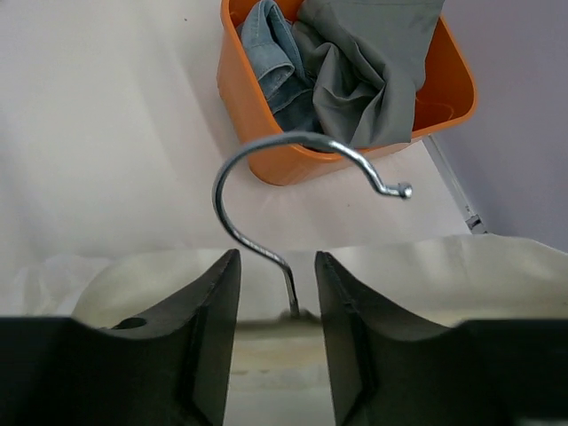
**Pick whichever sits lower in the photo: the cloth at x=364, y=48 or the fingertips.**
the fingertips

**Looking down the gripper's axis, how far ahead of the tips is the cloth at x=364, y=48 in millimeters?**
367

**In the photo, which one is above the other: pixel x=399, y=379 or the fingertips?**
the fingertips

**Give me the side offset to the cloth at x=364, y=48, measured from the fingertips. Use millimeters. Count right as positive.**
100

